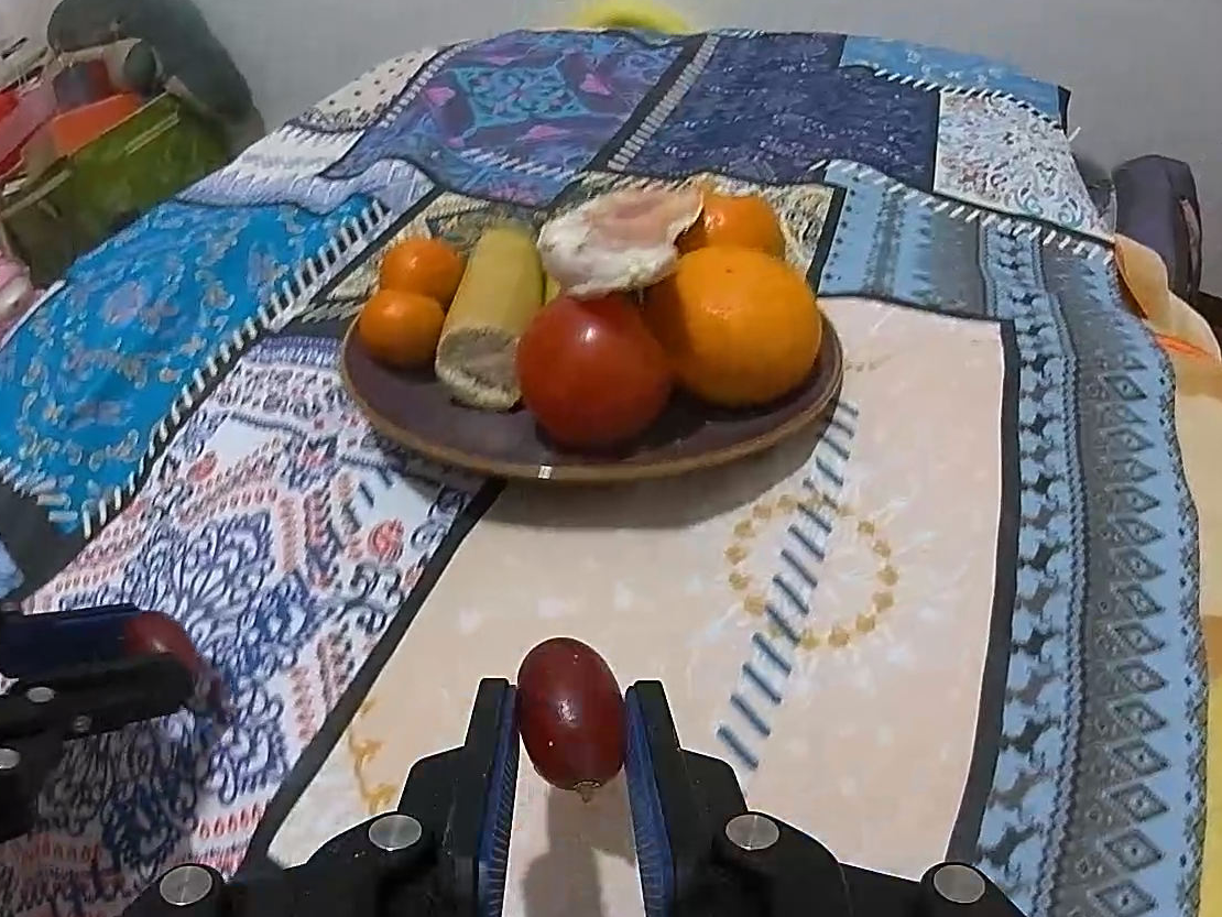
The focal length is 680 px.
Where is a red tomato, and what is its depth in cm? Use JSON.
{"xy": [591, 368], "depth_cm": 19.2}
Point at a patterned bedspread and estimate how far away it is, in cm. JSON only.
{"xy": [1032, 622], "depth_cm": 16.8}
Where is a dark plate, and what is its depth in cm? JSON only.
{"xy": [407, 407], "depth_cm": 23.1}
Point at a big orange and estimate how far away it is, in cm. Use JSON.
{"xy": [738, 318], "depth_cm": 20.5}
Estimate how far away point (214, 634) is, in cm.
20.7
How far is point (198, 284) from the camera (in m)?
0.334
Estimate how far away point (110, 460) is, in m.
0.279
